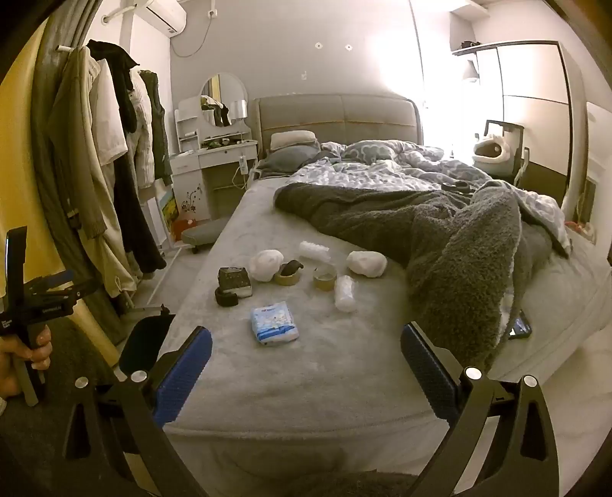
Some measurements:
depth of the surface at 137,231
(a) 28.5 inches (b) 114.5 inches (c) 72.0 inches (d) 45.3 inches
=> a
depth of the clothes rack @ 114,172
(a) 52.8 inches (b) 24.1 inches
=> b
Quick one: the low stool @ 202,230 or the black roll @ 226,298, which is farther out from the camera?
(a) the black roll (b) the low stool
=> b
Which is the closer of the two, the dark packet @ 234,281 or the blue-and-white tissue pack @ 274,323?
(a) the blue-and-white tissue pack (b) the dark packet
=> a
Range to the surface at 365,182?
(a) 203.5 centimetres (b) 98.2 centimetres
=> b
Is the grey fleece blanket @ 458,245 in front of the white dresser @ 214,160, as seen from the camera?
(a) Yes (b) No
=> a
